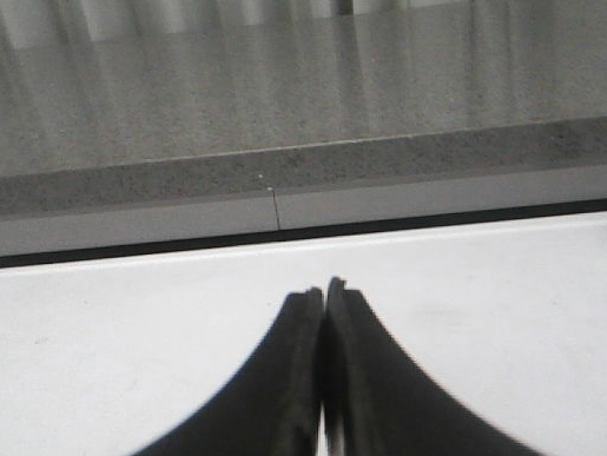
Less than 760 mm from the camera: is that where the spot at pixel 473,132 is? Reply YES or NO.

YES

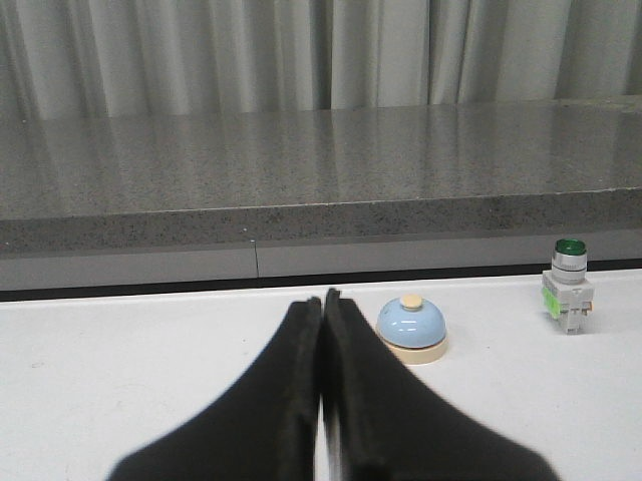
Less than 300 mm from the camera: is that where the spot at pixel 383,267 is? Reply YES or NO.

NO

